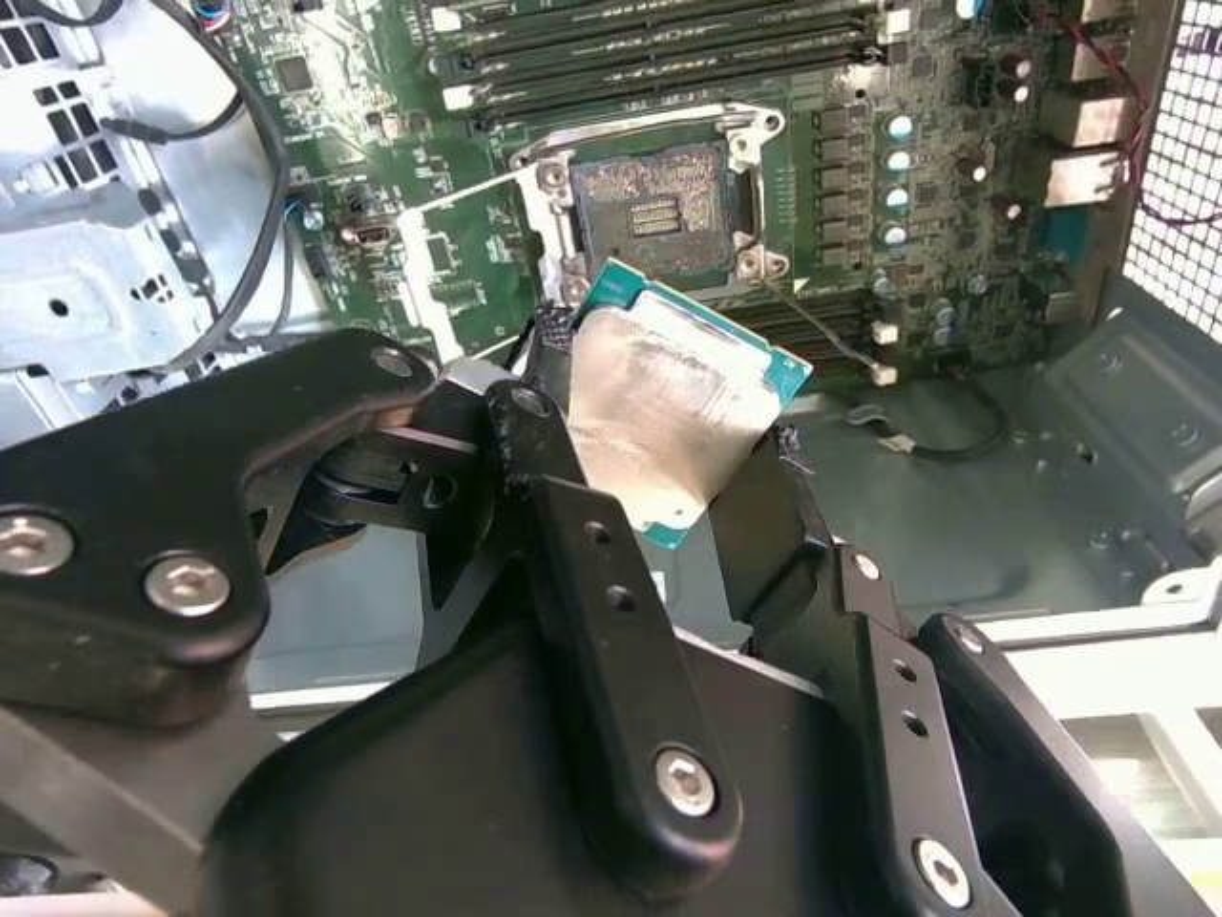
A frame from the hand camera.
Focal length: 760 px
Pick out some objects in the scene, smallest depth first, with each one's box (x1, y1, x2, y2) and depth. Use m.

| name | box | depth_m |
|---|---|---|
| red wire | [1033, 8, 1222, 227] | 0.246 |
| black cable | [99, 92, 244, 145] | 0.286 |
| green motherboard | [220, 0, 1058, 384] | 0.288 |
| black cable | [846, 374, 1008, 464] | 0.312 |
| black cable | [218, 224, 294, 352] | 0.345 |

